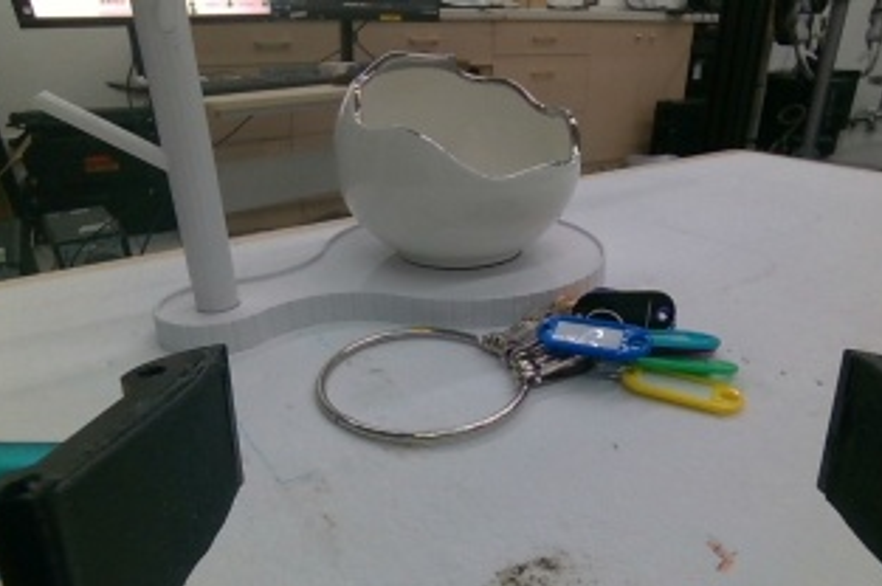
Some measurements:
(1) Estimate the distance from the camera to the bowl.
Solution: 0.293 m
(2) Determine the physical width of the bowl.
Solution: 0.123 m
